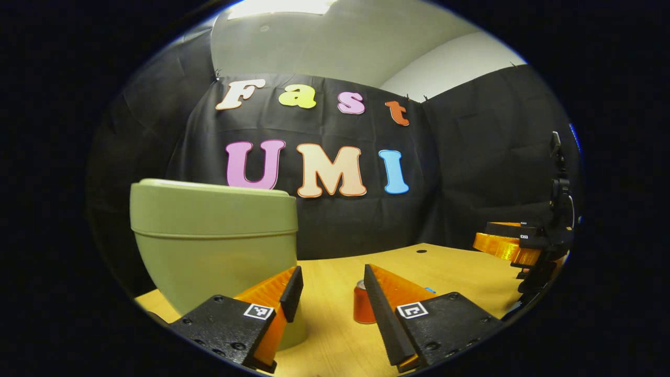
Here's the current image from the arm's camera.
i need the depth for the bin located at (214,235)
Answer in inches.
The bin located at (214,235) sits about 4.6 inches away.
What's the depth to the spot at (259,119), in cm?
73.1 centimetres from the camera.
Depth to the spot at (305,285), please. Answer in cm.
Looks like 41.7 centimetres.
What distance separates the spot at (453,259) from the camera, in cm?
Estimated at 48.0 centimetres.
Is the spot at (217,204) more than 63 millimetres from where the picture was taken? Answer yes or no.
Yes
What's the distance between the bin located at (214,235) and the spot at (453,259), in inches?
Straight line: 28.5 inches.
